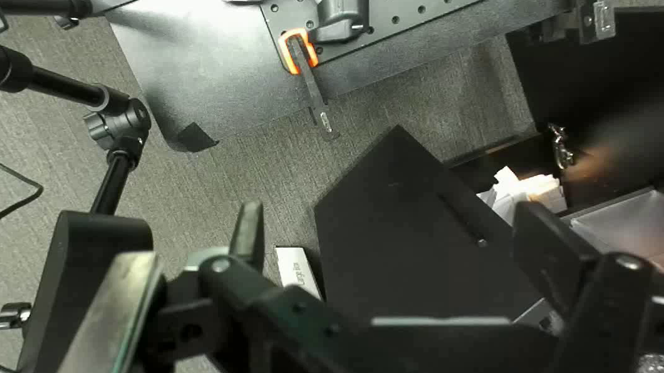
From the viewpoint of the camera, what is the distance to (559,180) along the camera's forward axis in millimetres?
1213

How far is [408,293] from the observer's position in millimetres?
682

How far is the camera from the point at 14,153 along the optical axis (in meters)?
1.224

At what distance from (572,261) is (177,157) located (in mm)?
1245

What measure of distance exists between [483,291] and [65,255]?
0.516 meters

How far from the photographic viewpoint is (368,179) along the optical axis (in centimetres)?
110.8

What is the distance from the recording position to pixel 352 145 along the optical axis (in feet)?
4.265

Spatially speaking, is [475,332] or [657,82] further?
[657,82]

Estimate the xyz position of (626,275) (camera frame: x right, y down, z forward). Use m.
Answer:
(0.072, 0.022, 0.117)

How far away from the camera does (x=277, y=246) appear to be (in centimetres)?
138.5

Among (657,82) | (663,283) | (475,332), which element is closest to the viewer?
(475,332)

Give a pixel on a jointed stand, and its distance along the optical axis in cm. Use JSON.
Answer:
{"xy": [117, 116], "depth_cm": 39.1}

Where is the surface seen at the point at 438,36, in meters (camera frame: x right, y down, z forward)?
(0.104, -0.147, 0.452)

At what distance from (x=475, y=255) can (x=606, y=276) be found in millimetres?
535

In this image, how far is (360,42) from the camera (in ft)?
1.441

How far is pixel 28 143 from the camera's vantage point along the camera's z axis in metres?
1.219

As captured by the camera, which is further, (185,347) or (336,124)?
(336,124)

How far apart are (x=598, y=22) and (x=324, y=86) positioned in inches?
9.88
